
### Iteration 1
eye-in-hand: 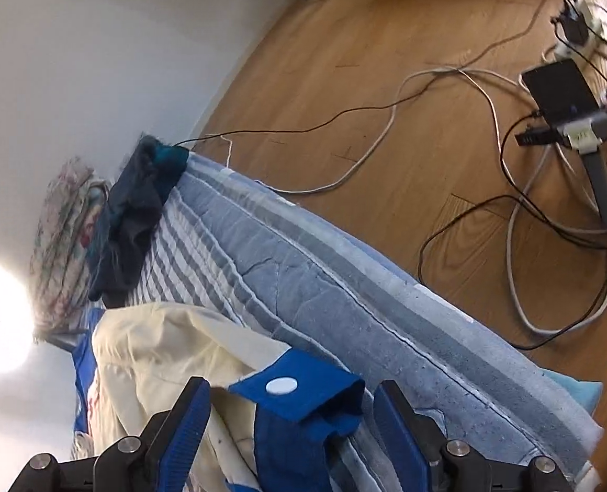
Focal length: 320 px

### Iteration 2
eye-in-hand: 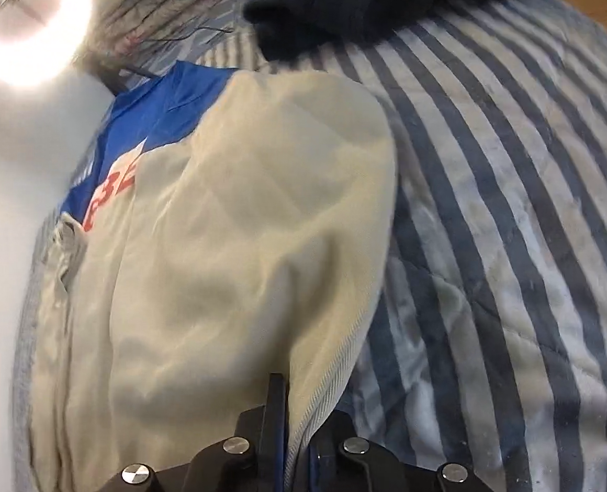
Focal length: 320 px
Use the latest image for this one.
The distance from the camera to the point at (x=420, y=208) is 13.9 cm.
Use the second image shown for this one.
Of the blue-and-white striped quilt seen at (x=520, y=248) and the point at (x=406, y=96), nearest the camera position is the blue-and-white striped quilt seen at (x=520, y=248).
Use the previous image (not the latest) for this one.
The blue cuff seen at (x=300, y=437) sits 11.8 cm from the camera.
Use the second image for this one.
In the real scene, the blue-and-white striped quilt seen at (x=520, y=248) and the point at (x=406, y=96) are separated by 11.3 cm, point to point.
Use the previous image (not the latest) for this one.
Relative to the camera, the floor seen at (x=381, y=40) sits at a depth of 85.6 cm.
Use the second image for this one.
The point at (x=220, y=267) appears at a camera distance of 15.0 cm.
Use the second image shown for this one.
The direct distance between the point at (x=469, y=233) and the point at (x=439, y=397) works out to 6.6 cm.
